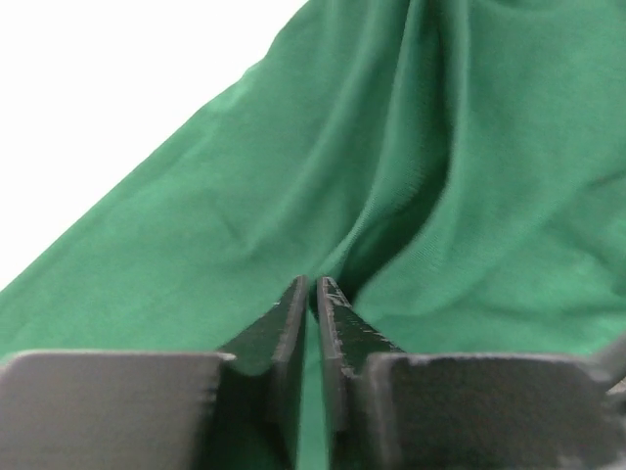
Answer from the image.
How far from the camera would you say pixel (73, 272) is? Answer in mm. 214 mm.
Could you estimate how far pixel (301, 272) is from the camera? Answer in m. Looks like 0.181 m.
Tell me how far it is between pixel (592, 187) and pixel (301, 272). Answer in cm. Around 13.0 cm.
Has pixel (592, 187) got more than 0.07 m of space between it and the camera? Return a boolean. true
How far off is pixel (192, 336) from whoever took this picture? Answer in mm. Estimated at 195 mm.
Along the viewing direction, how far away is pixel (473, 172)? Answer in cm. Maybe 16.0 cm.
